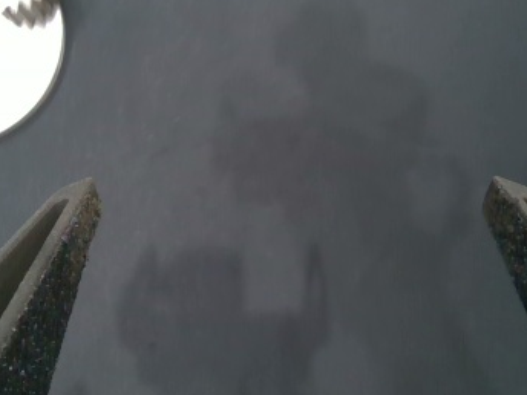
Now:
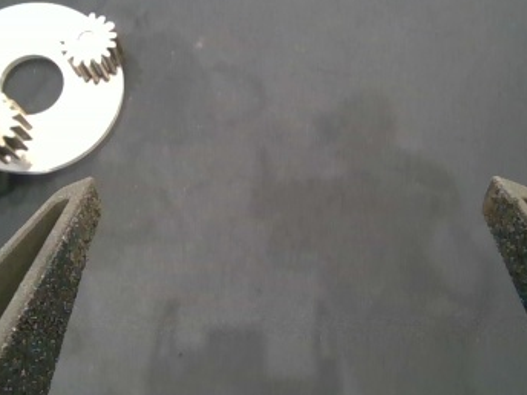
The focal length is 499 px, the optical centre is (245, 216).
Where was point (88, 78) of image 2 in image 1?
[18, 24]
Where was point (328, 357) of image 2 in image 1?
[315, 326]
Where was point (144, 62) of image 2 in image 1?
[87, 1]
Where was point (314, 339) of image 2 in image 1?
[300, 308]
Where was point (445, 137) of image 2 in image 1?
[433, 77]
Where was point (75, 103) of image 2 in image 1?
[6, 54]
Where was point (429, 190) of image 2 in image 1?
[418, 139]
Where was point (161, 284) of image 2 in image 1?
[129, 261]
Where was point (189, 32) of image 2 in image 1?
out of view
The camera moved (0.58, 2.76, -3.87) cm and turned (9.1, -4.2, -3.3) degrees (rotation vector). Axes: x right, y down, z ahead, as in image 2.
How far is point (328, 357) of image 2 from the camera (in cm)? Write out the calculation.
Same point in image 1: (315, 326)
Lens distortion: small
With the camera's turn undone = (315, 326) rotated by (-9.1, 4.2, 3.3) degrees = (348, 420)
Disparity in y = 420 - 357 = 63 px
Pixels from centre = 420 - 216 = 204 px
Depth = (focal length * move down - pixels from centre * move ahead) / disparity = (499 * 2.76 - 204 * (-3.87)) / 63 = (1377.24 - (-789.48)) / 63 = 2166.72 / 63 = 34.4 cm
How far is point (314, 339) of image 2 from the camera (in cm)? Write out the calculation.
Same point in image 1: (300, 308)
Lens distortion: small
With the camera's turn undone = (300, 308) rotated by (-9.1, 4.2, 3.3) degrees = (333, 399)
Disparity in y = 399 - 339 = 60 px
Pixels from centre = 399 - 216 = 183 px
Depth = (focal length * move down - pixels from centre * move ahead) / disparity = (499 * 2.76 - 183 * (-3.87)) / 60 = (1377.24 - (-708.21)) / 60 = 2085.45 / 60 = 34.8 cm
